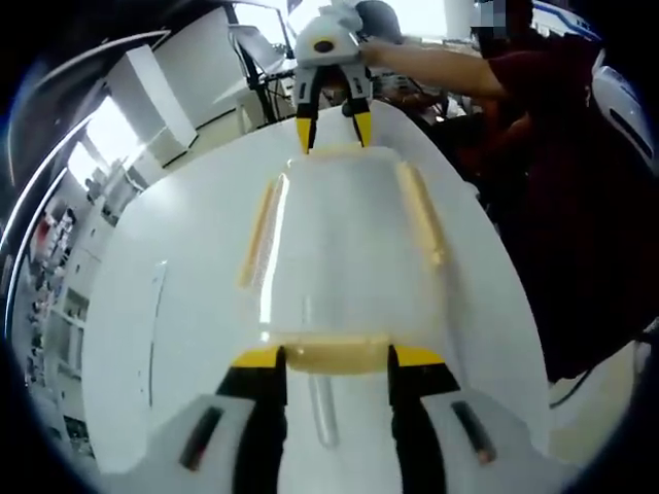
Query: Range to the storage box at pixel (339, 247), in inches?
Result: 8.1 in
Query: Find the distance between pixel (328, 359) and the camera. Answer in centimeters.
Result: 11.0 cm
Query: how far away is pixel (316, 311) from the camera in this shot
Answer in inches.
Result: 7.0 in
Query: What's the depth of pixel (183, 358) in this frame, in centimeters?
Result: 23.7 cm
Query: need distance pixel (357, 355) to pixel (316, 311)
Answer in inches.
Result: 3.0 in
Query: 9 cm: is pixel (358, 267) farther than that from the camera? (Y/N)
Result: Y
